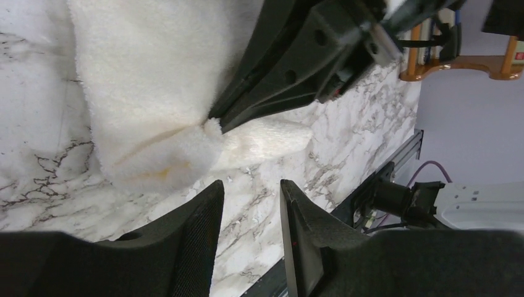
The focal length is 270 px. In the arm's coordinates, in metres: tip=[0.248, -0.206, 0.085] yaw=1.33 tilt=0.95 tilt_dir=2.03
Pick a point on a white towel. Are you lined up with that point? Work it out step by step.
White towel: pixel (160, 47)
Where the gripper would land if lowered straight down: (201, 164)
Gap right in the image ~ -0.011 m
Gap up in the image ~ 0.073 m
Image right, in the arm's axes = (cos(yaw), sin(yaw)) = (cos(1.33), sin(1.33)) = (0.238, 0.971)
Image up, in the arm's axes = (-sin(yaw), cos(yaw)) = (-0.971, 0.238)
Move = gap right * image right + gap up * image up = -0.011 * (0.238, 0.971) + 0.073 * (-0.971, 0.238) = (-0.074, 0.007) m
Goal = tip + move = (0.248, -0.206) + (-0.074, 0.007) = (0.174, -0.199) m
Length of the move = sqrt((-0.074)**2 + 0.007**2) = 0.074 m
Lined up (within 0.02 m)? 0.074 >= 0.02, so no
